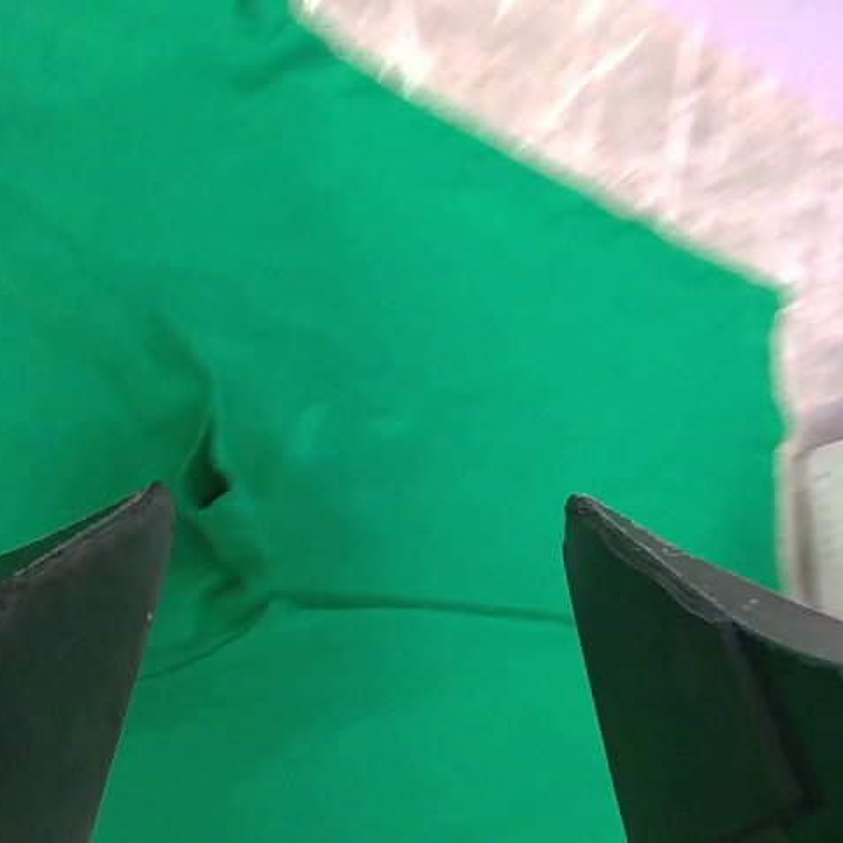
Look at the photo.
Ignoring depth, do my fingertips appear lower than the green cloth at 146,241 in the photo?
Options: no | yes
yes
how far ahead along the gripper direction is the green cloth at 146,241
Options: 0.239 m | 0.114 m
0.114 m
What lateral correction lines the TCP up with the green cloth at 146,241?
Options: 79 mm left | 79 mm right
79 mm left
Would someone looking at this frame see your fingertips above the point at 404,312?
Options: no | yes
no
